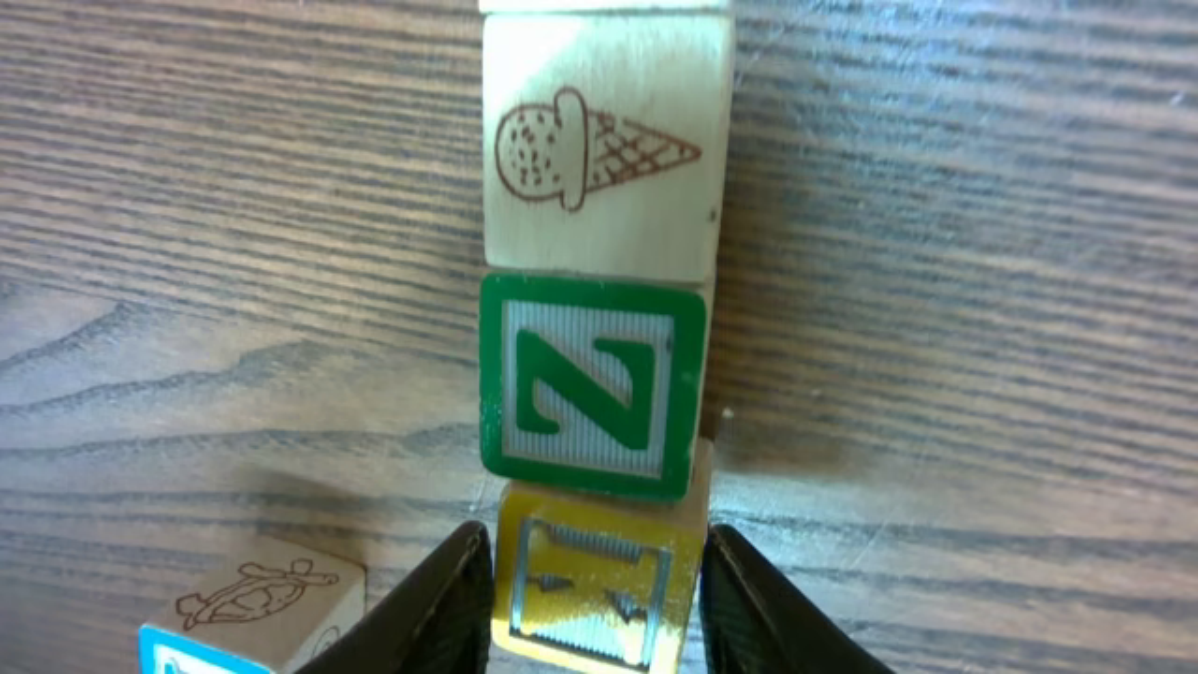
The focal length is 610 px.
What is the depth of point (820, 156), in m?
0.09
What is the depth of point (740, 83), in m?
0.09
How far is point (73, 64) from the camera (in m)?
0.12
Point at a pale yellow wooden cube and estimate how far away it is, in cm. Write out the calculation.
Pixel: (605, 83)
Edges: (485, 148), (725, 148)
Apparent size = 725 - 485 = 240 px
Real size ≈ 2.9 cm
Distance from the camera = focal length × real size / apparent size = 610 × 2.9 / 240 = 7.4 cm
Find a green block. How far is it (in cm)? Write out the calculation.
Pixel: (592, 345)
Edges: (482, 374), (698, 396)
Apparent size = √((698 - 482)² + (396 - 374)²) = 217 px
Real size ≈ 2.9 cm
Distance from the camera = focal length × real size / apparent size = 610 × 2.9 / 217 = 8.2 cm
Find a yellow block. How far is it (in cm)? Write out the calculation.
Pixel: (596, 564)
Edges: (499, 547), (699, 559)
Apparent size = √((699 - 499)² + (559 - 547)²) = 200 px
Real size ≈ 2.9 cm
Distance from the camera = focal length × real size / apparent size = 610 × 2.9 / 200 = 8.8 cm
